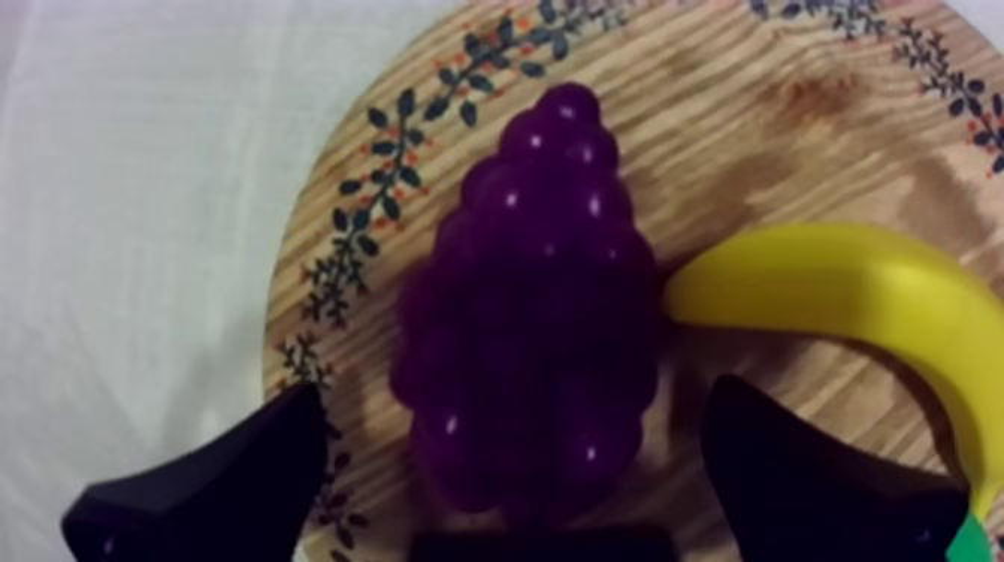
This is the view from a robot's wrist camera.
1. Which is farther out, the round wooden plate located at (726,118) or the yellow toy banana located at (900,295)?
The round wooden plate
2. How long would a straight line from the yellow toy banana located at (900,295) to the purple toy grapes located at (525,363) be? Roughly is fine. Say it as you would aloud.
One hundred one millimetres
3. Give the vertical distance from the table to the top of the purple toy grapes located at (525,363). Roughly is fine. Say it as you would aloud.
Fifty-four millimetres
